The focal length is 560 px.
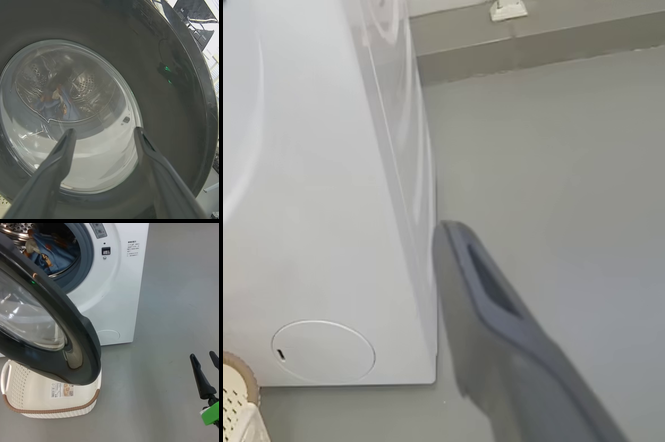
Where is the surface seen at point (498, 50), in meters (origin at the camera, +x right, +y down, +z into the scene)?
(0.104, -0.332, 1.106)

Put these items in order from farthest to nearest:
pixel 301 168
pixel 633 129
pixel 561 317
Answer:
pixel 633 129 > pixel 561 317 > pixel 301 168

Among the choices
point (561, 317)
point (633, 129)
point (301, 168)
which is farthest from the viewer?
point (633, 129)

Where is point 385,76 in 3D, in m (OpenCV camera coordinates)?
(-0.046, -0.117, 0.447)

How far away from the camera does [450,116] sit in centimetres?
105.4

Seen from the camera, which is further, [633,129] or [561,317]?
[633,129]

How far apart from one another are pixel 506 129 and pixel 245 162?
25.03 inches

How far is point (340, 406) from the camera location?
1.998 ft

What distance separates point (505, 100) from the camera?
41.95 inches

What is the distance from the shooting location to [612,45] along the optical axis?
1112 mm

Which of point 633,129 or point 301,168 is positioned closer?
point 301,168

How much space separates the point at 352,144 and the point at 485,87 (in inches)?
29.89

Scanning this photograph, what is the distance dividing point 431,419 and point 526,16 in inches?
33.31

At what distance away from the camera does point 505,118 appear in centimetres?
102.2

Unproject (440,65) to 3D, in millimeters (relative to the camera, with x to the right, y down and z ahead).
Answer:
(-6, -308, 1103)

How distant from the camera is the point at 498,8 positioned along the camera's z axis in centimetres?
112.9

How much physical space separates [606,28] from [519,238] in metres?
0.532

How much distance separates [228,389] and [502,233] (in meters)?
0.416

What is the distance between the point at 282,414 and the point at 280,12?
0.446 metres

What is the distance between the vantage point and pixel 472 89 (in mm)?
1115

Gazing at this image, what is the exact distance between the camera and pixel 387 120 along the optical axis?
43.1cm

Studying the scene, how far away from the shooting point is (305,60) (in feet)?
1.169
